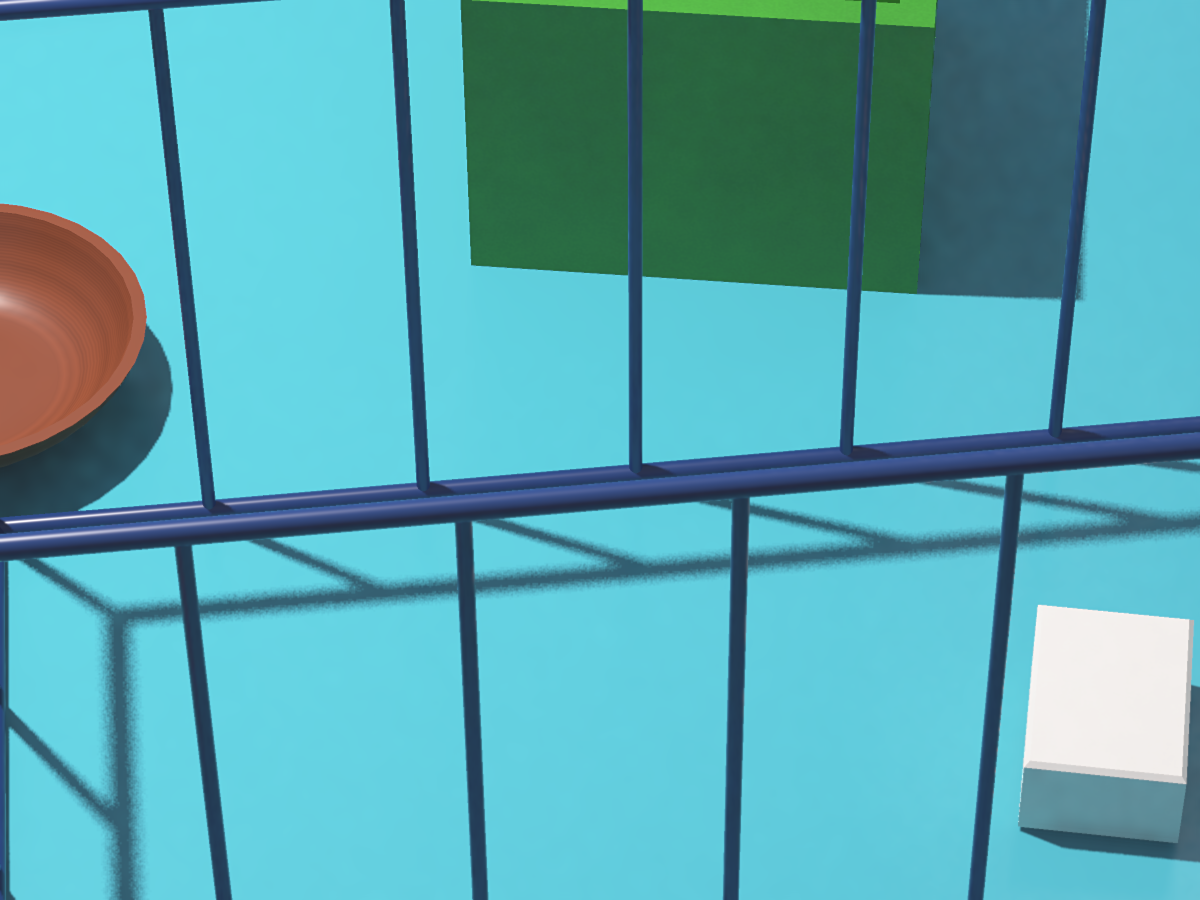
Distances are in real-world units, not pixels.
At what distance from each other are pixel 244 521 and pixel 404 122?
156 millimetres

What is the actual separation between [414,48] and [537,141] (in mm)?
99

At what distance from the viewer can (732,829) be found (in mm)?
706

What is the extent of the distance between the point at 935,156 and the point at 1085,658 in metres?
0.19

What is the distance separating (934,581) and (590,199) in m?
0.13

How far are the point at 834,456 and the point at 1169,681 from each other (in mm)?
106

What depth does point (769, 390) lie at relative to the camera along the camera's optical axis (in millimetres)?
874

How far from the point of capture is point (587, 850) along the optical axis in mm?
775

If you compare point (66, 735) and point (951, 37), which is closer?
point (66, 735)

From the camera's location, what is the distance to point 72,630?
0.82 m

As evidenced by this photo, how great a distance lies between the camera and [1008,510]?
65.7 centimetres

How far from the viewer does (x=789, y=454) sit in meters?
0.85

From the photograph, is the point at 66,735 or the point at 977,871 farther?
the point at 66,735

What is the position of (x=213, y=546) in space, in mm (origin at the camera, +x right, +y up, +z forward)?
(-84, -21, 839)

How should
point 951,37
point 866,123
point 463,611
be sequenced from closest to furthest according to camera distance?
point 463,611 → point 866,123 → point 951,37

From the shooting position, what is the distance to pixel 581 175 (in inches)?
34.78

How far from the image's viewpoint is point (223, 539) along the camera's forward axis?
0.64m

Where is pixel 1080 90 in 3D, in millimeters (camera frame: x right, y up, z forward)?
(119, 89, 952)

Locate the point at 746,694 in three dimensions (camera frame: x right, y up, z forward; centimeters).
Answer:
(3.1, -5.1, 80.6)

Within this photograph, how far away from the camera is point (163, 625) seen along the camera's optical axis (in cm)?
82.2

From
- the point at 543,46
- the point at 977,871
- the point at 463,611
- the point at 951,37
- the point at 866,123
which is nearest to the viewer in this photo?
the point at 463,611

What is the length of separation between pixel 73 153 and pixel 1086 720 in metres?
0.31
